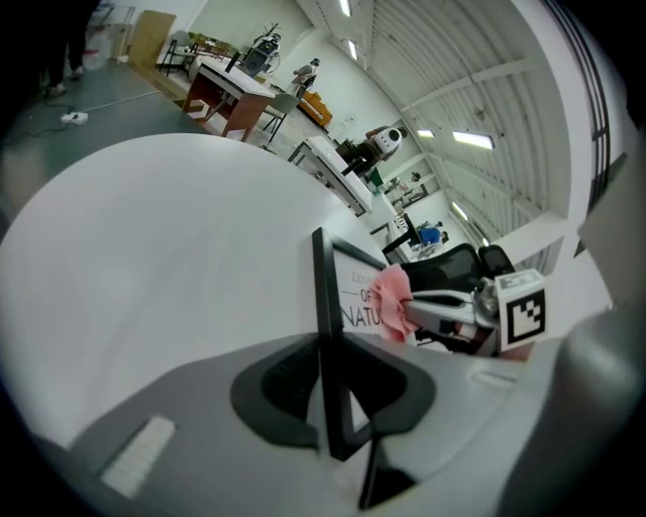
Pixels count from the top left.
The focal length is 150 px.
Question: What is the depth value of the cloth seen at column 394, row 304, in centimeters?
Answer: The cloth seen at column 394, row 304 sits about 19.6 cm away.

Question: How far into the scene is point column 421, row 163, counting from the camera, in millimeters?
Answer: The depth is 4822 mm.

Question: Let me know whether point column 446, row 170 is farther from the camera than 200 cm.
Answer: yes

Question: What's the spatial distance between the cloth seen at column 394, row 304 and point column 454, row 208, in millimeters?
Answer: I'd say 6768 mm.

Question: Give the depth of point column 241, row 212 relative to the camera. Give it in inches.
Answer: 4.3 in or so.

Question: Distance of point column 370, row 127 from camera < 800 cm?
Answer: yes

